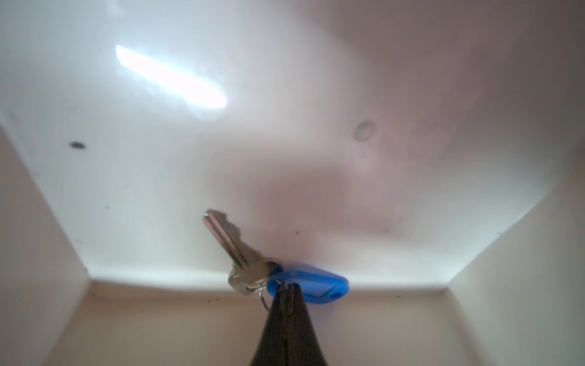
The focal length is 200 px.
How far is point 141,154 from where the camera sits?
7.6 cm

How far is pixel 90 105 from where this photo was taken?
6.7 cm

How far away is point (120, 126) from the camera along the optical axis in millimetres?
71

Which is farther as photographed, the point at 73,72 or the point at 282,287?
the point at 282,287

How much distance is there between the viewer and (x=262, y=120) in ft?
0.238

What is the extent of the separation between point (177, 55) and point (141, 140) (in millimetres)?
31

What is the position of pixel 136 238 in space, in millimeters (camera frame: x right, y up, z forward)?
(-69, -24, 93)

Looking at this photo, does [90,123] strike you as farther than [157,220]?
No

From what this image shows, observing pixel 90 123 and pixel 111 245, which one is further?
pixel 111 245

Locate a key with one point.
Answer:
[225, 235]

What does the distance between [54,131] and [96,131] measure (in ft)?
0.042

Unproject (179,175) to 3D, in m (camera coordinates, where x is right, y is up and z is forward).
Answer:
(-0.043, 0.002, 0.081)

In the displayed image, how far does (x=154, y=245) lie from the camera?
0.316 feet

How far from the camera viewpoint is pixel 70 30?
0.190ft

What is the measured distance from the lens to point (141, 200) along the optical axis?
3.33 inches

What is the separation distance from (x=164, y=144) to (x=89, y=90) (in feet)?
0.082

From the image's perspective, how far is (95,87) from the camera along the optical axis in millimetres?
65
